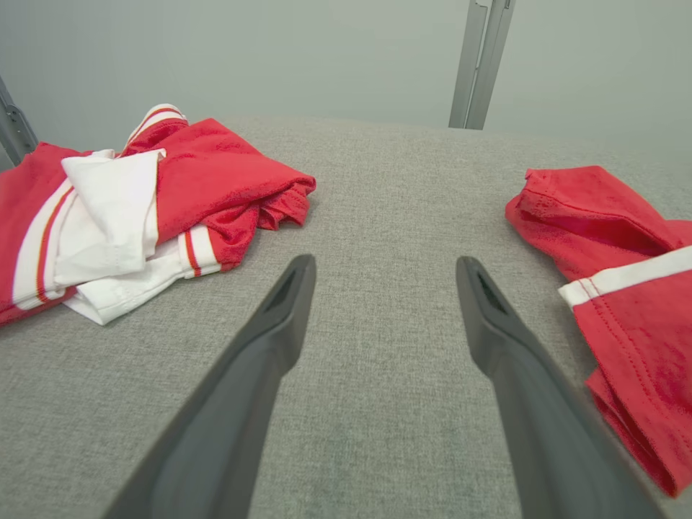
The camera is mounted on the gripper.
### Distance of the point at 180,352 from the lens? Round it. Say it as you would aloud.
eighteen centimetres

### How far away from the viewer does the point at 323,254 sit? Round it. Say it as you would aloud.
twenty-three centimetres

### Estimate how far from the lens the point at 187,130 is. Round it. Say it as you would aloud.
twenty-eight centimetres

